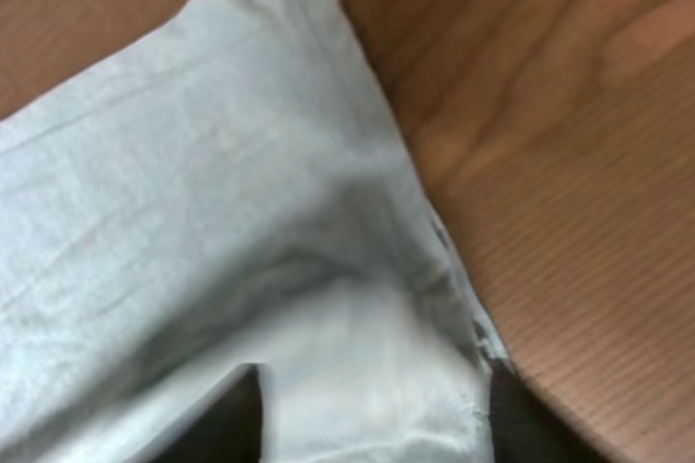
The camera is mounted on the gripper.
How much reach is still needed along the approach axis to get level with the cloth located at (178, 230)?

13.2 centimeters

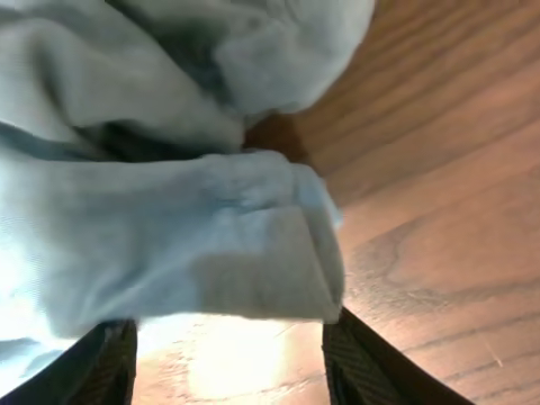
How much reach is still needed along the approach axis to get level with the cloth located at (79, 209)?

0.7 centimeters

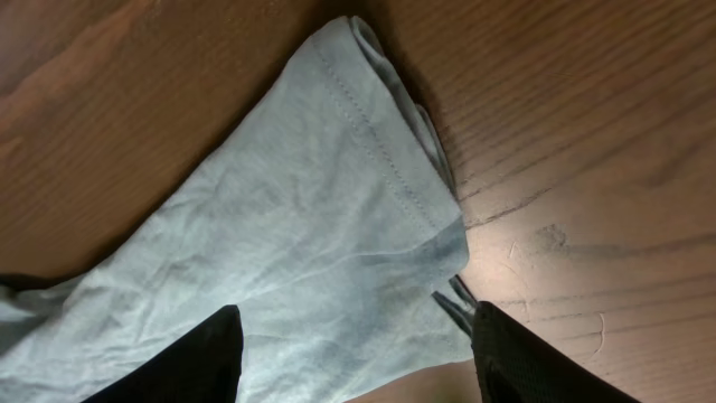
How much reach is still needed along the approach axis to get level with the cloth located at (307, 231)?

10.7 centimeters

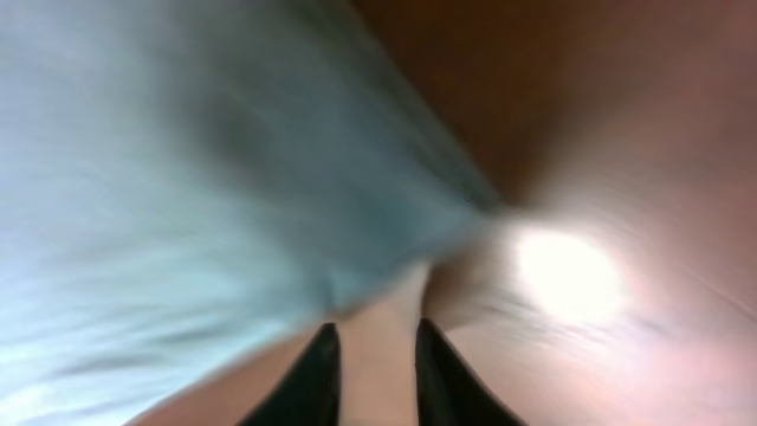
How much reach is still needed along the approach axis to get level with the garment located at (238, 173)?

0.8 centimeters

